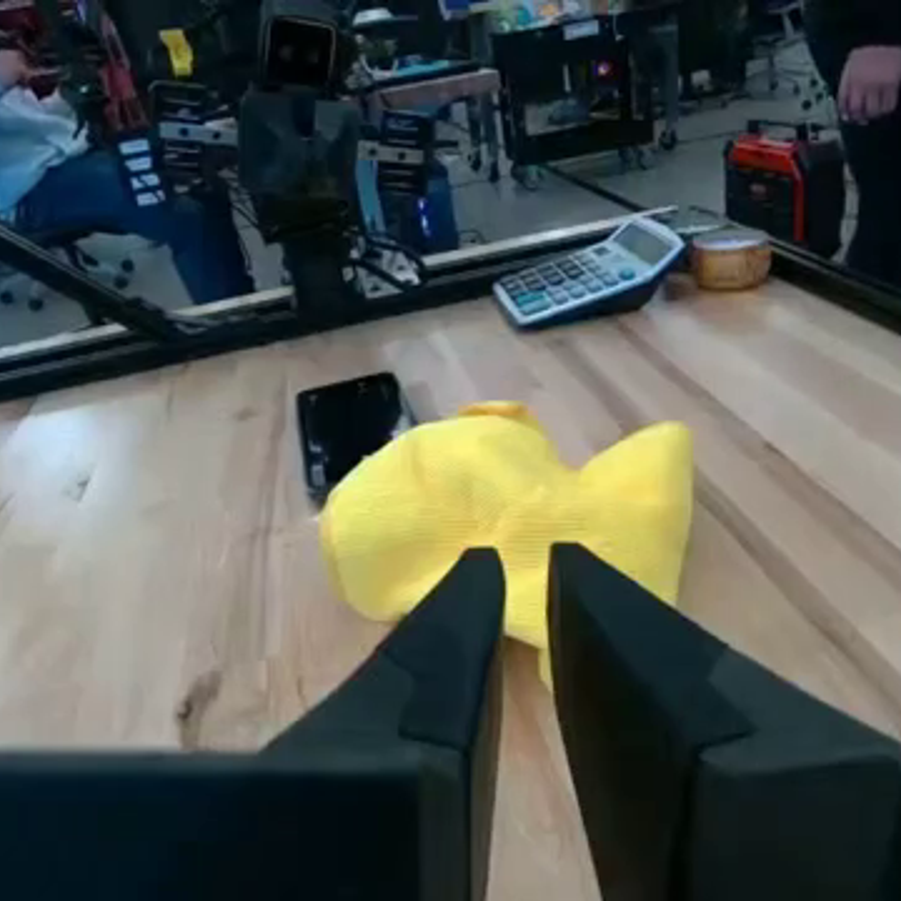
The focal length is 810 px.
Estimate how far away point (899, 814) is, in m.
0.04
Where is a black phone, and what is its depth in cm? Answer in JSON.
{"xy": [354, 414], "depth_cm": 53.0}
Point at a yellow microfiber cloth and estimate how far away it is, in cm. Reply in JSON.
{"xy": [466, 486], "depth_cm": 32.8}
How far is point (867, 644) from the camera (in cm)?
29.4
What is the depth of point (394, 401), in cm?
53.5
